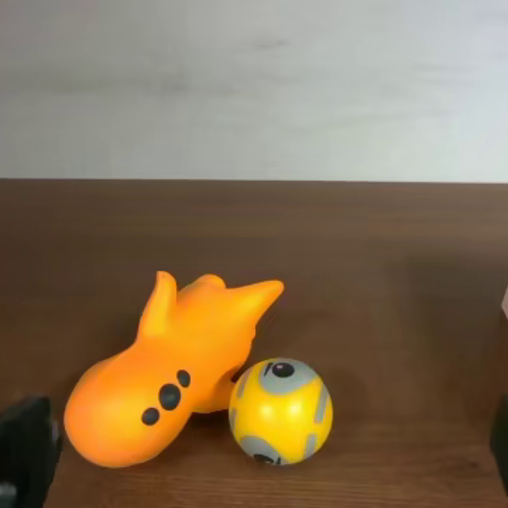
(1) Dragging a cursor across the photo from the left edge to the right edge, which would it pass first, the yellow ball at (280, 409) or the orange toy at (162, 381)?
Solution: The orange toy.
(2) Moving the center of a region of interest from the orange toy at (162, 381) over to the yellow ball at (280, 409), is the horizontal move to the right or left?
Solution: Right.
